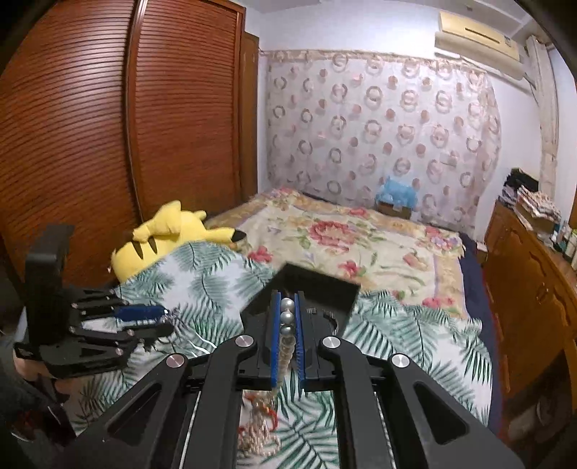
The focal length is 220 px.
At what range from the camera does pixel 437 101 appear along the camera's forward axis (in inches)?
50.07

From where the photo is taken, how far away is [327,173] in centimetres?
209.1

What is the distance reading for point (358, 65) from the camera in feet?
4.744

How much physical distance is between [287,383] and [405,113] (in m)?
2.067

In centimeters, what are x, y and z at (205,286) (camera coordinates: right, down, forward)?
(-15.3, 8.0, 39.3)

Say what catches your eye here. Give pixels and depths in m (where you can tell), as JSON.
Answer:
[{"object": "box", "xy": [316, 292], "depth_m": 0.353}, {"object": "pearl necklace", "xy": [287, 317]}, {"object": "floral bed", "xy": [346, 234], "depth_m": 1.156}, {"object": "wooden wardrobe", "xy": [108, 144], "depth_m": 0.628}]

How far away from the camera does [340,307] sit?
1.111ft

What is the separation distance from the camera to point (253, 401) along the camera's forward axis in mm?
217

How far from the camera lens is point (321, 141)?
6.449 ft

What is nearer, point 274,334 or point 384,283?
point 274,334

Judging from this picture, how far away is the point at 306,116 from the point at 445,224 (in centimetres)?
167.5

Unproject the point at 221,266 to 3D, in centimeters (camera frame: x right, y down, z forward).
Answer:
(-13.5, 4.7, 44.3)

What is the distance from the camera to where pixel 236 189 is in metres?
1.446

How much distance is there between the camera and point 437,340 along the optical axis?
272 millimetres

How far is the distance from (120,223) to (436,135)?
229.3 cm

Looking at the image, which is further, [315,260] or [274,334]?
[315,260]

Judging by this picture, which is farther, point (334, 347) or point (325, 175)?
point (325, 175)

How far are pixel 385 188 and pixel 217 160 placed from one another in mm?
1462
